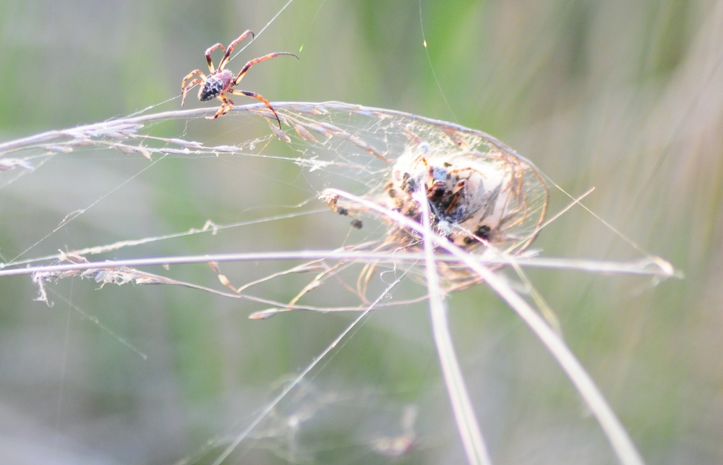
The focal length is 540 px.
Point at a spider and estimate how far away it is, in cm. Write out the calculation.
Pixel: (225, 79)
Endpoints: (182, 95), (295, 55)
Size in the image = √((295 - 182)² + (95 - 55)²) = 120 px
Real size ≈ 2.0 cm
Depth = focal length · real size / size in the image = 540 · 2.0 / 120 = 9.0 cm
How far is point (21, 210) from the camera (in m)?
0.116
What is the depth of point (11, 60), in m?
0.118
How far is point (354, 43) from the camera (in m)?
0.117
